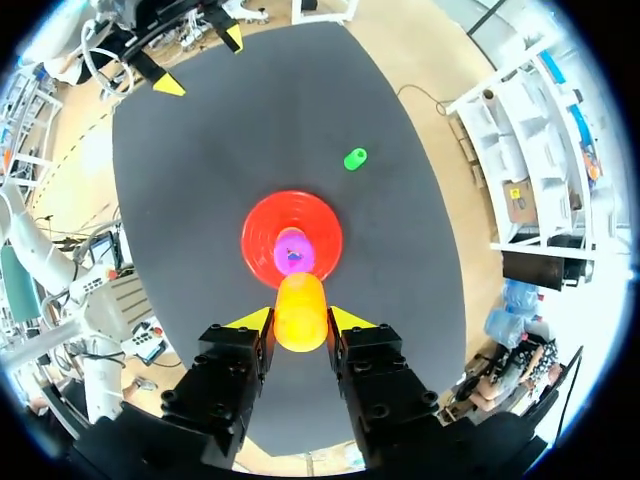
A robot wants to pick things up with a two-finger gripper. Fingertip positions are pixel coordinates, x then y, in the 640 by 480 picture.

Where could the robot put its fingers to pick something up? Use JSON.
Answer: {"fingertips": [[344, 151], [363, 170]]}

